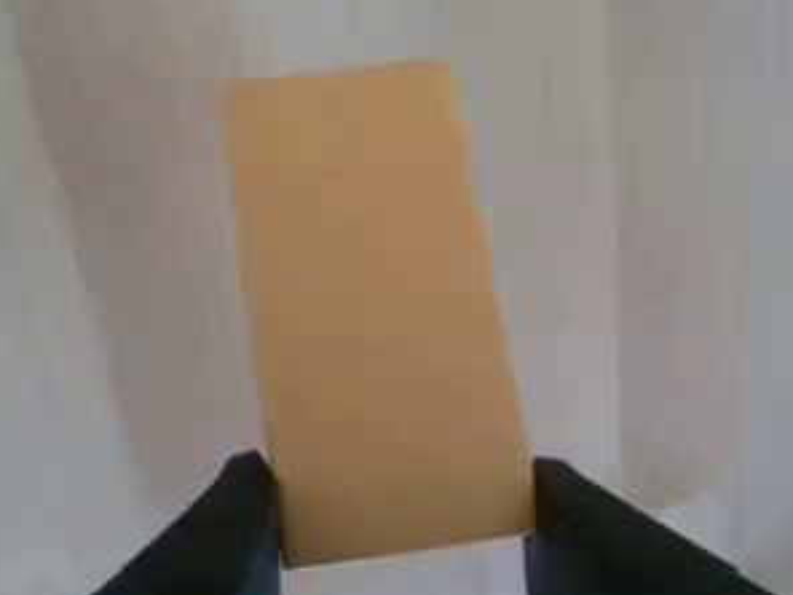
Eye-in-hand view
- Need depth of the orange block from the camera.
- 103 mm
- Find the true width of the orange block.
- 30 mm
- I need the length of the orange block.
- 60 mm
